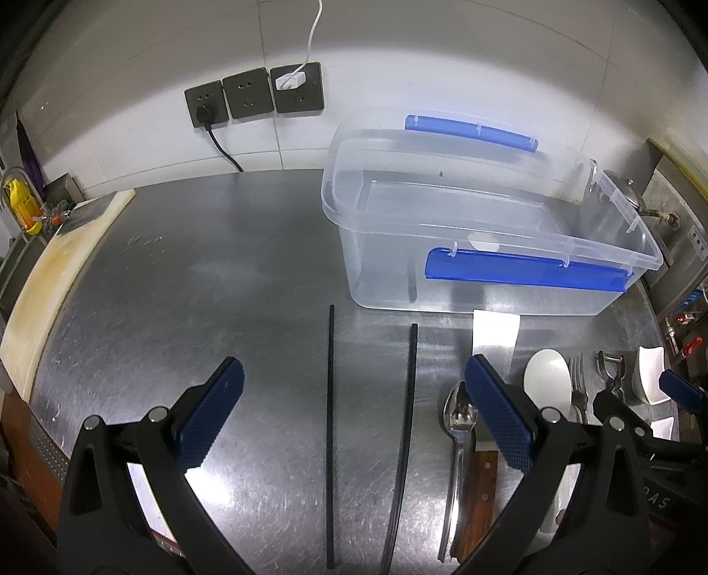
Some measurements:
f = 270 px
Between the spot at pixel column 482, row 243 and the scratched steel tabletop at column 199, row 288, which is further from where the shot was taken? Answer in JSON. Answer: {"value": "scratched steel tabletop at column 199, row 288"}
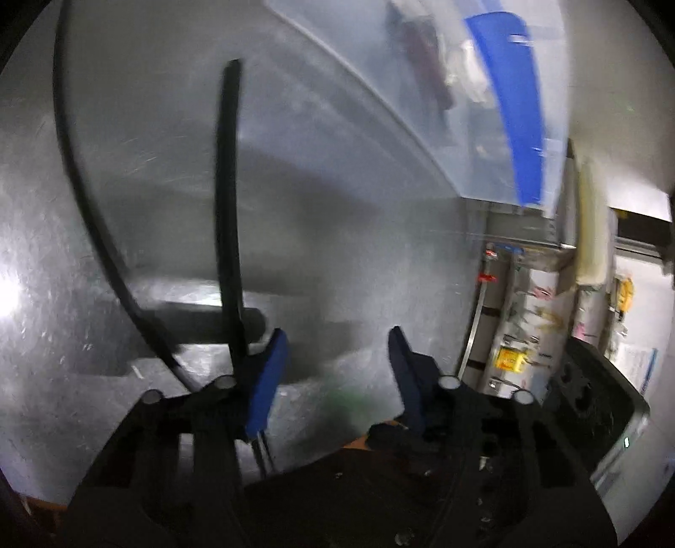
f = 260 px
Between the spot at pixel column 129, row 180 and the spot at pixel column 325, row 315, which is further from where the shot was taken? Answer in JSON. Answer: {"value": "spot at pixel column 325, row 315"}
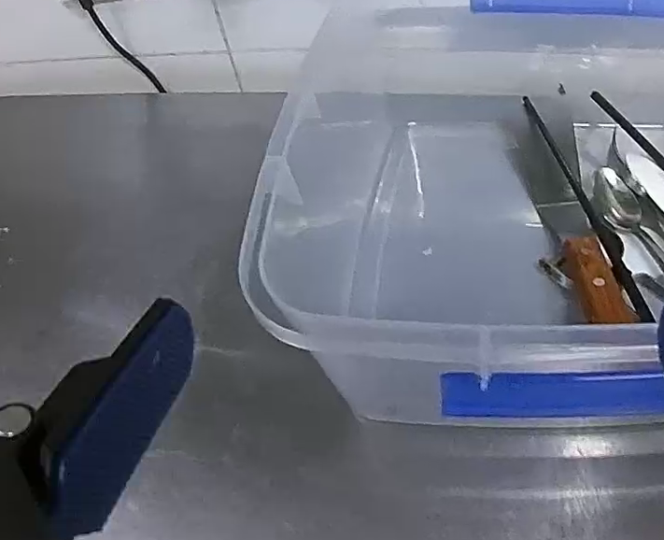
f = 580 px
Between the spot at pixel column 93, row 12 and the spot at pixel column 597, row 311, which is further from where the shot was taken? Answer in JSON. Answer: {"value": "spot at pixel column 93, row 12"}
